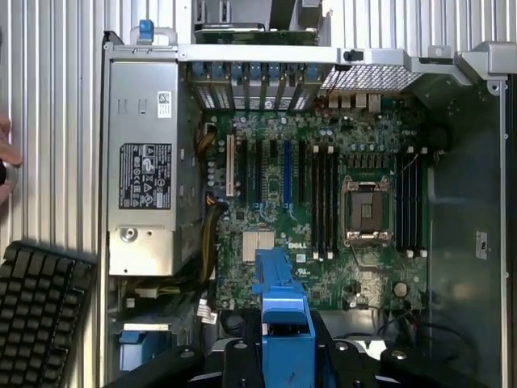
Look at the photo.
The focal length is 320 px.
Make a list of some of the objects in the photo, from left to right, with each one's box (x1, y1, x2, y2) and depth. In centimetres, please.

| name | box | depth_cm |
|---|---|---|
| black keyboard | [0, 242, 94, 388] | 43.6 |
| silver power supply | [104, 60, 201, 276] | 30.9 |
| green circuit board | [205, 99, 427, 310] | 46.1 |

